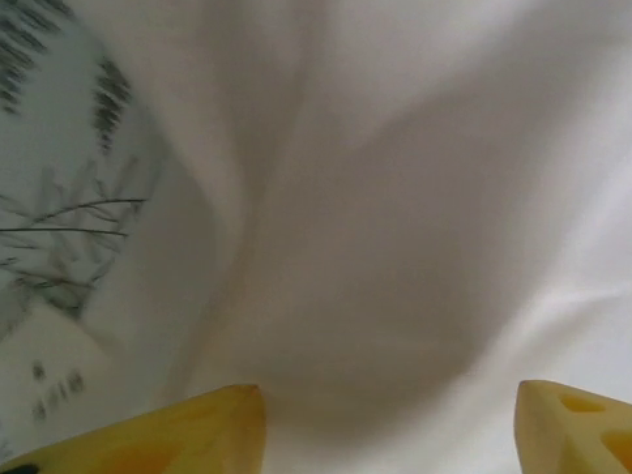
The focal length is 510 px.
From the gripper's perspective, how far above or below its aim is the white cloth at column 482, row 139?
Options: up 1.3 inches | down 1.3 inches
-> up 1.3 inches
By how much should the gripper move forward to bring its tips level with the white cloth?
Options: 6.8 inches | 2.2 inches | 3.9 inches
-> 2.2 inches
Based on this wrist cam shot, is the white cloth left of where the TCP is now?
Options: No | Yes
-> No
